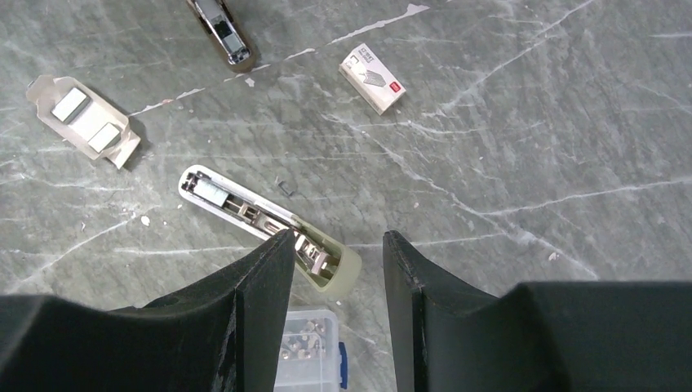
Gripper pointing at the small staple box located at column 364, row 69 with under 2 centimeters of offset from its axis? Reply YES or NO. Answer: NO.
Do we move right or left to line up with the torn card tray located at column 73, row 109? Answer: Left.
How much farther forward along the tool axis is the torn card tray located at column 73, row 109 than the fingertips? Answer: 14.5 centimeters.
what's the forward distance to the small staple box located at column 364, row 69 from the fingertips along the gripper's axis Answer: 18.5 centimeters.
